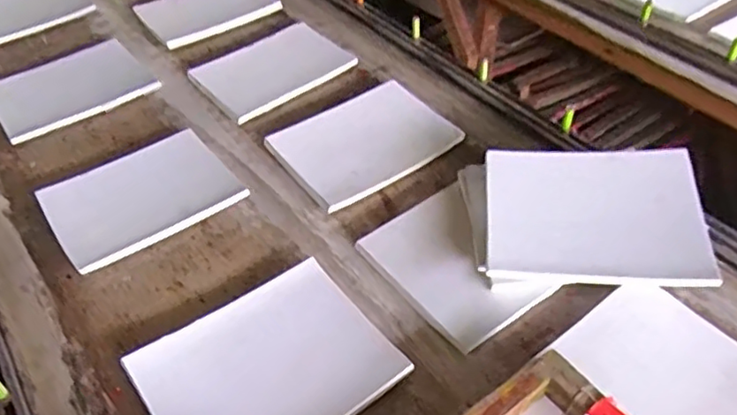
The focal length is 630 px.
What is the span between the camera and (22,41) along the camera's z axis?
4.022ft

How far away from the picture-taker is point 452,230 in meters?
0.86

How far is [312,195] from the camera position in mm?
936

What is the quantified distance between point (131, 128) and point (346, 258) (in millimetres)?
479

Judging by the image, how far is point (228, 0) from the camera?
1306mm

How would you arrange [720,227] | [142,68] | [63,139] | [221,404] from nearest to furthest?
[221,404], [720,227], [63,139], [142,68]

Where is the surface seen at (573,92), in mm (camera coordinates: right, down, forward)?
(547, -308, 1676)

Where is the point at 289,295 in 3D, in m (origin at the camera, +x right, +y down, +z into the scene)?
(-0.100, 0.111, 0.792)

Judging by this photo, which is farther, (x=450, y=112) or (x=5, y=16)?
(x=5, y=16)

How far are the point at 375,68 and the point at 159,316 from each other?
0.60 m

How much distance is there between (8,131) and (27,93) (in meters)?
0.10

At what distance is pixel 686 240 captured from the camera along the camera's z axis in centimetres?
76.0

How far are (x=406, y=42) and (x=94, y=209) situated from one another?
0.63 meters

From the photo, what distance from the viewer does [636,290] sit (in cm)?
76.2

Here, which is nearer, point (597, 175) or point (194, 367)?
point (194, 367)

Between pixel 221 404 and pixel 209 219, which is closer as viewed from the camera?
pixel 221 404

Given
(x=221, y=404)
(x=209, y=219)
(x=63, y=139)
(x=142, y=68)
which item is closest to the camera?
(x=221, y=404)

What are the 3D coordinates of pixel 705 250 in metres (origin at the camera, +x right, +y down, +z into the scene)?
(0.401, 0.051, 0.746)

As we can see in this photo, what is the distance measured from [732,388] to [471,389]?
0.918 feet

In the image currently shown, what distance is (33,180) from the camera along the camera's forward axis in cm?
99.8

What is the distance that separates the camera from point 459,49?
1.60m

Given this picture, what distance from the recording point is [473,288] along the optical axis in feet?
2.62

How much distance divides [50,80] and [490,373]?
0.94 m
